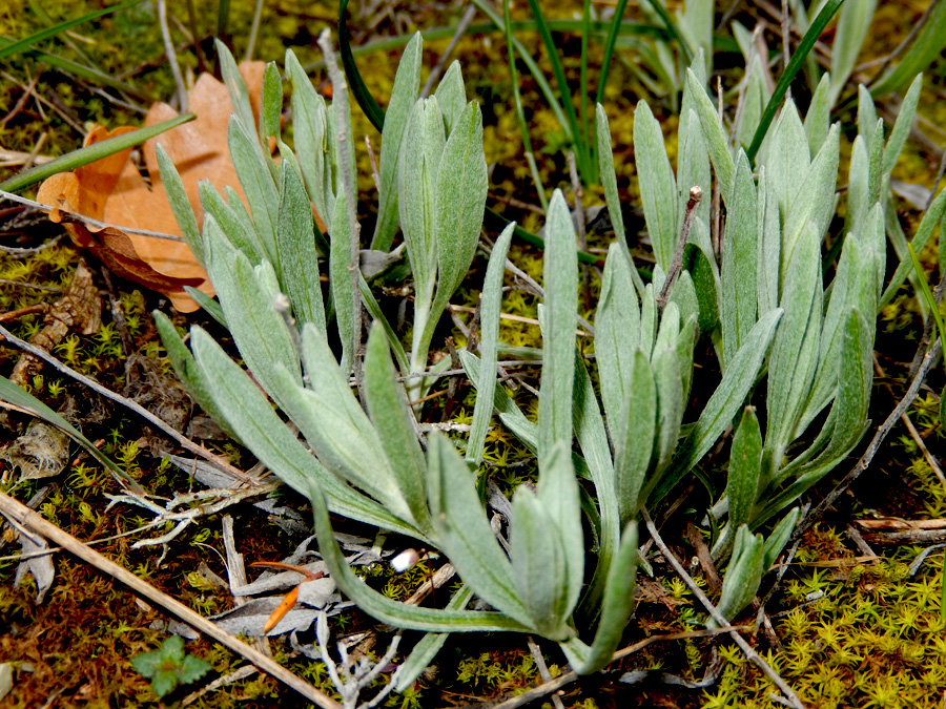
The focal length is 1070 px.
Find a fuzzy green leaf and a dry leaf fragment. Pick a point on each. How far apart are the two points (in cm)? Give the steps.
Fuzzy green leaf: at (558, 327), depth ≈ 13.6 cm
Dry leaf fragment: at (150, 203), depth ≈ 19.1 cm
Gap across the image ≈ 7.2 cm
Depth gap = 19.1 - 13.6 = 5.5 cm
Total distance = √(gap across the image² + depth gap²) = √(7.2² + 5.5²) = 9.1 cm
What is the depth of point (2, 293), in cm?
18.4
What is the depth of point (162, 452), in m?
0.17
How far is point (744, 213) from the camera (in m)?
0.15
